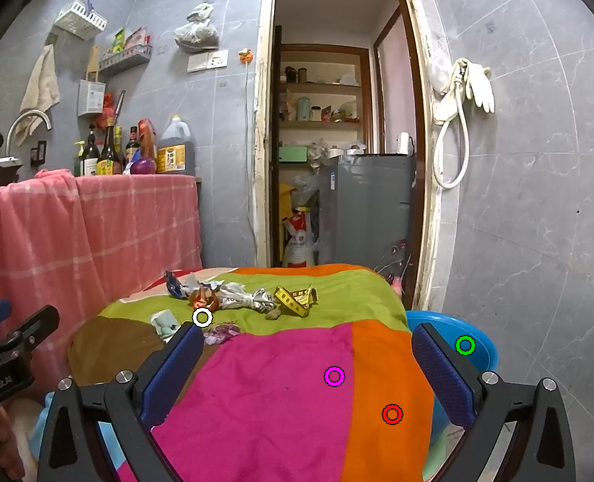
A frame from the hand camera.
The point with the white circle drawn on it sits 34.2 cm from the camera.
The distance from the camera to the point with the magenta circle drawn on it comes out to 22.8 cm.
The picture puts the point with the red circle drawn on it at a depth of 17.4 cm.
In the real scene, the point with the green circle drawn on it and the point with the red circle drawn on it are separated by 39.7 cm, point to point.
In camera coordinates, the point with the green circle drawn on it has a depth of 43.2 cm.
